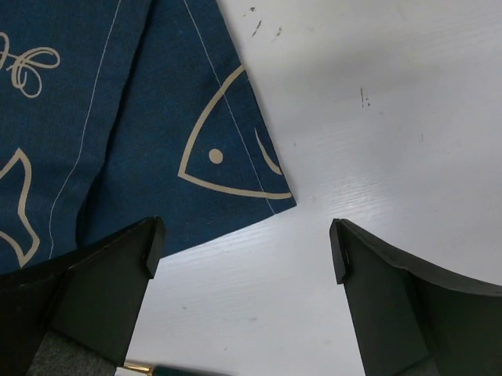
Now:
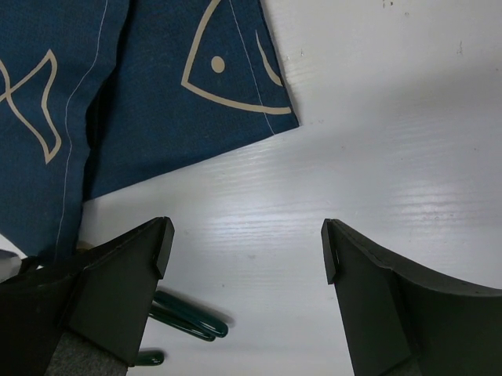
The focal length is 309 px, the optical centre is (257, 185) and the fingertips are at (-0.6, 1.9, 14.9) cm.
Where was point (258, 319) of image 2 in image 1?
[261, 372]
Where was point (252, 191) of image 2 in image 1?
[252, 265]
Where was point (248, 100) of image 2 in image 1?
[249, 187]
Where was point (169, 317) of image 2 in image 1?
out of view
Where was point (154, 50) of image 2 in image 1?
[149, 146]
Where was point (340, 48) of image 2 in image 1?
[329, 140]
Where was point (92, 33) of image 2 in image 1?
[74, 132]
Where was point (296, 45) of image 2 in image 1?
[290, 139]
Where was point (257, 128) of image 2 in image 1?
[260, 211]
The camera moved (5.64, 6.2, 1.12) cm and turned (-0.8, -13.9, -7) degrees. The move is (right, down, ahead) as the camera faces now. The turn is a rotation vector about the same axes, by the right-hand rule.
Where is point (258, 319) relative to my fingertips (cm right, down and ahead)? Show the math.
In image 1: (261, 372)
Lens distortion: small
Corrected for the turn = (261, 372) rotated by (0.8, 13.9, 7) degrees = (314, 374)
Disparity in x = 314 - 258 = 56 px
Pixels from centre = 314 - 257 = 57 px
Depth = (focal length * move right - pixels from centre * move ahead) / disparity = (309 * 5.64 - 57 * 1.12) / 56 = (1742.76 - 63.84) / 56 = 1678.92 / 56 = 30.0 cm
Right of the camera = (x - centre x) * depth / focal length = (258 - 257) * 30.0 / 309 = 0.1 cm
Down from the camera = (y - centre y) * depth / focal length = (319 - 185) * 30.0 / 309 = 13.0 cm
From the fingertips = (right, down, depth) - fingertips = (0.1, 13.0, 30.0) - (-0.6, 1.9, 14.9) = (0.7, 11.1, 15.1) cm
If I closed now, would that point be between the fingertips? no
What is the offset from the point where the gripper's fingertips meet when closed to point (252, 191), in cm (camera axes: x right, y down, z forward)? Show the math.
In image 1: (252, 265)
Lens distortion: small
Corrected for the turn = (252, 265) rotated by (0.8, 13.9, 7) degrees = (318, 266)
Disparity in y = 266 - 191 = 75 px
Pixels from centre = 266 - 185 = 81 px
Depth = (focal length * move down - pixels from centre * move ahead) / disparity = (309 * 6.2 - 81 * 1.12) / 75 = (1915.8 - 90.72) / 75 = 1825.08 / 75 = 24.3 cm
Right of the camera = (x - centre x) * depth / focal length = (252 - 257) * 24.3 / 309 = -0.4 cm
Down from the camera = (y - centre y) * depth / focal length = (191 - 185) * 24.3 / 309 = 0.5 cm
From the fingertips = (right, down, depth) - fingertips = (-0.4, 0.5, 24.3) - (-0.6, 1.9, 14.9) = (0.2, -1.4, 9.4) cm
If I closed now, would that point be between the fingertips? no
